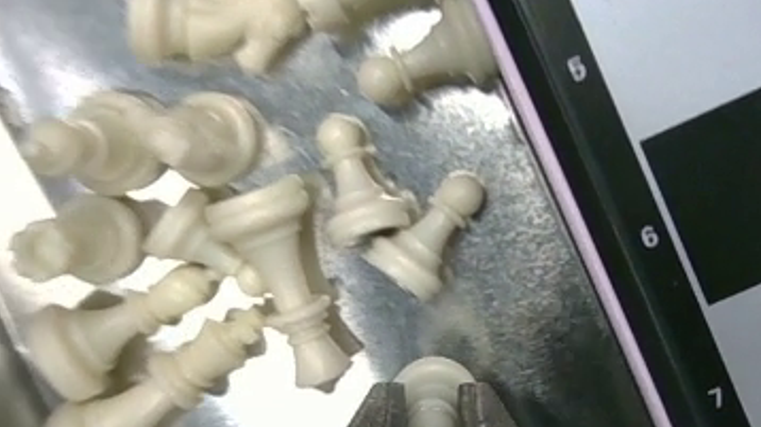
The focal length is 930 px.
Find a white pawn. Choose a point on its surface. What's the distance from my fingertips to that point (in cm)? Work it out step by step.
Where the fingertips would meet: pixel (432, 402), depth ≈ 15.0 cm
White pawn: pixel (409, 251), depth ≈ 16.9 cm
Ahead = object depth - fingertip depth = 16.9 - 15.0 = 1.9 cm
Right of the fingertips ≈ -0.4 cm
Down from the fingertips ≈ -2.5 cm
Distance = √(ahead² + right² + down²) = √(1.9² + (-0.4)² + (-2.5)²) = 3.2 cm
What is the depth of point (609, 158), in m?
0.16
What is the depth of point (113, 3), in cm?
17.6
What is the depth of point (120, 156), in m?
0.17
